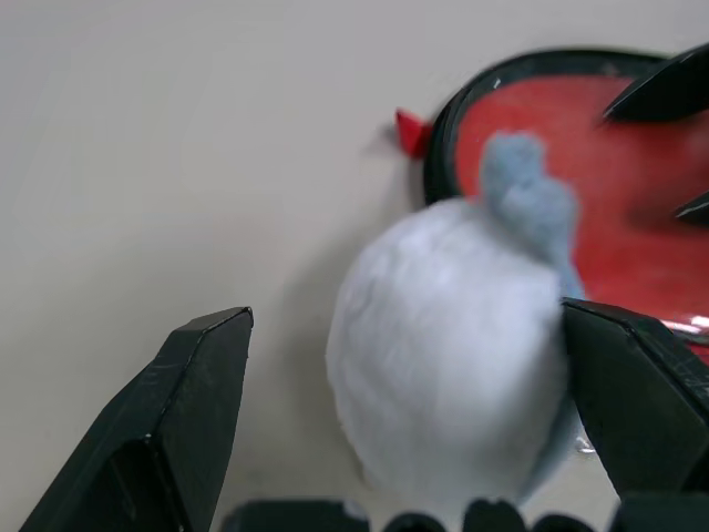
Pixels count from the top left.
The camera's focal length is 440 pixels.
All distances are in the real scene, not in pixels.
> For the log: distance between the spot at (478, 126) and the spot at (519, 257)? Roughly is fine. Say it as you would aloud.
One hundred twenty millimetres
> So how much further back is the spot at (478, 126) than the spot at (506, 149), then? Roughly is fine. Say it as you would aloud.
Ninety-seven millimetres
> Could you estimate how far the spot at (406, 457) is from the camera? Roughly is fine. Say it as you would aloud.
Ninety-one millimetres
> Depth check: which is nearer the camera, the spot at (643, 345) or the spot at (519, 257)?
The spot at (643, 345)
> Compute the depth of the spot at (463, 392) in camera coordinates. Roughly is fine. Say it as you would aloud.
Eighty-four millimetres
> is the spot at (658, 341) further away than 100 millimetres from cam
No
